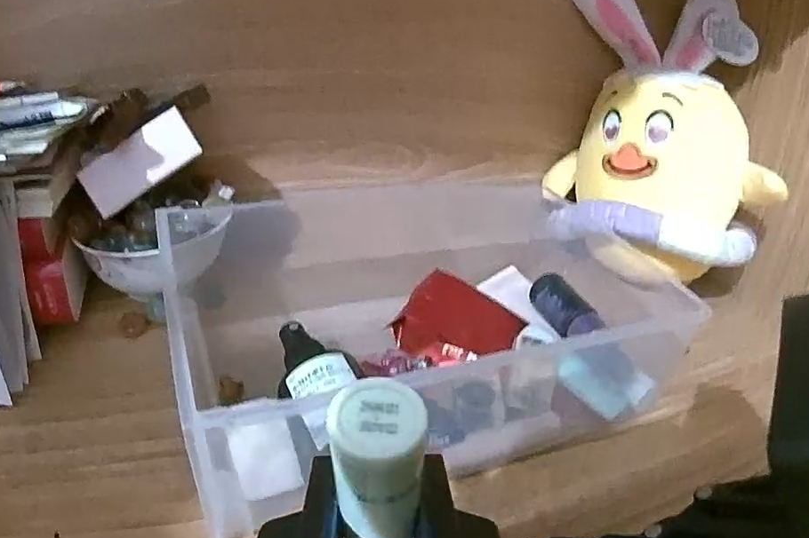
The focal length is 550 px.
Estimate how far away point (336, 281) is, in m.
0.338
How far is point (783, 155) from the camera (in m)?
0.339
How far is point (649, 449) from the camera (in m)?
0.268
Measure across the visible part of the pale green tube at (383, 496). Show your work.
Actual size ≈ 1.5 cm
Edge pixels: (337, 496), (419, 496)
Size in pixels = 419 - 337 = 82 px
